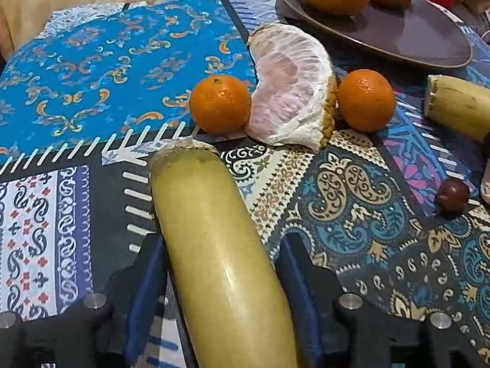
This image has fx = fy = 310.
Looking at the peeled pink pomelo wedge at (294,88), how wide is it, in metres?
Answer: My estimate is 0.047m.
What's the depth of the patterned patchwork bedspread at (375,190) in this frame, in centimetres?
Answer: 14.9cm or so.
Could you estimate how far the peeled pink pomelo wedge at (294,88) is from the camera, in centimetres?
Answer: Maybe 17.0cm.
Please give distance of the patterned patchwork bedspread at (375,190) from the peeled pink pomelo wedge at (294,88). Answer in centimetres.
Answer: 7.2cm
